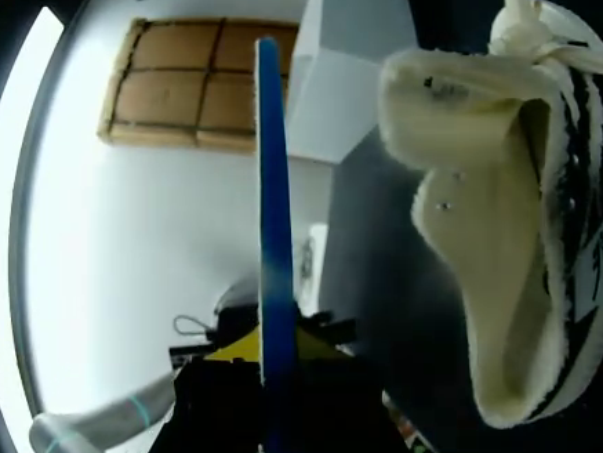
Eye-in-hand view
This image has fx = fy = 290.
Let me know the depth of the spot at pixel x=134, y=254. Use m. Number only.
1.394
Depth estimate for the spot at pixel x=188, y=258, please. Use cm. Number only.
144.0
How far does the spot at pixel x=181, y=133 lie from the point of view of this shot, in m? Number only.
1.329
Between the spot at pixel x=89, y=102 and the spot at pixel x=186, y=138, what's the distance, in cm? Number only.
81.8
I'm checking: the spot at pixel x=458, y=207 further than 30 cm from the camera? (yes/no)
No.
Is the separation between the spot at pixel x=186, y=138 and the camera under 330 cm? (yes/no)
Yes.
